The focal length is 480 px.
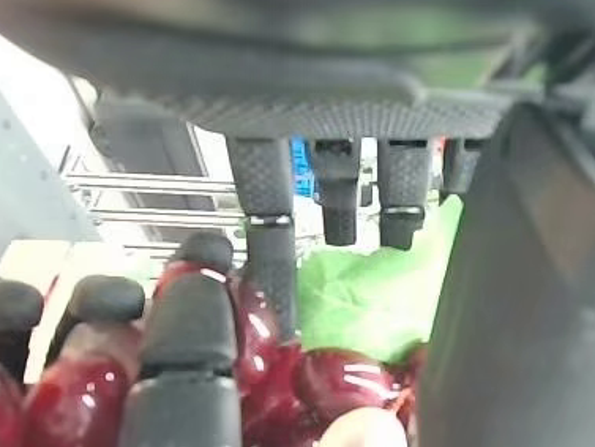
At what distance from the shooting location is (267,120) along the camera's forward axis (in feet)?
0.254

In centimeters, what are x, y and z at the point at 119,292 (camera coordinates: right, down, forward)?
(-4.6, 1.9, 13.2)

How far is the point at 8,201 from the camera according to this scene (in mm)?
620

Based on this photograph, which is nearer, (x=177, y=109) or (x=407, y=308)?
(x=177, y=109)

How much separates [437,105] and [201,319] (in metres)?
0.066

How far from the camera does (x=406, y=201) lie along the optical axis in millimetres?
144

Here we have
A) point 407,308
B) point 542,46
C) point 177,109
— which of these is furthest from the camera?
point 407,308

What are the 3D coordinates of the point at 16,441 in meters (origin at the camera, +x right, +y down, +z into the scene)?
(-0.061, 0.048, 0.108)

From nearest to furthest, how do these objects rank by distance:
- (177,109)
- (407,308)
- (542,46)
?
(542,46) < (177,109) < (407,308)

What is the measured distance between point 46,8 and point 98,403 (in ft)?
0.277

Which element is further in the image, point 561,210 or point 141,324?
point 141,324

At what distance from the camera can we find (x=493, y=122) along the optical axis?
0.069m

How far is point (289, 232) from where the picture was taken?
0.454 feet

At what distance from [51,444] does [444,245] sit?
0.127m

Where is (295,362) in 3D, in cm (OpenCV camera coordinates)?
(-0.1, 4.4, 14.8)

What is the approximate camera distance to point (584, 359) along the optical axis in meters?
0.057

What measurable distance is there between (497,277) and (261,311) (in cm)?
7.6

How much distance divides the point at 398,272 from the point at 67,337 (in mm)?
99

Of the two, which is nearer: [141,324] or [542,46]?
[542,46]

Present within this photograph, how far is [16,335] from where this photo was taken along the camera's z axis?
0.131 metres

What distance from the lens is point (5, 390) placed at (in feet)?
0.356

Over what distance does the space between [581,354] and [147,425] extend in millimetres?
72

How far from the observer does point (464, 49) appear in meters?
0.056
